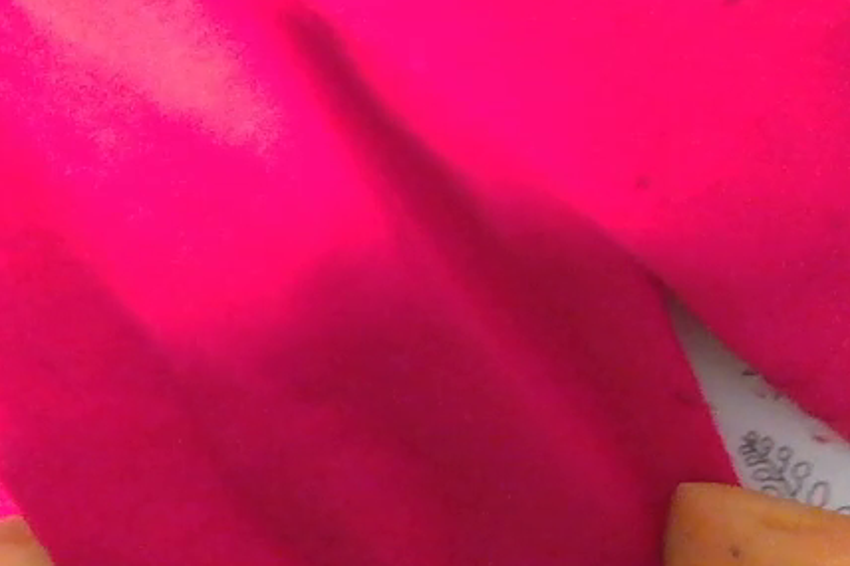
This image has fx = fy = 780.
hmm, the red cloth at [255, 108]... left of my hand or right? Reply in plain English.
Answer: Left.
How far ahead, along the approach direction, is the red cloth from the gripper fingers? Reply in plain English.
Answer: About 0.013 m, forward only.
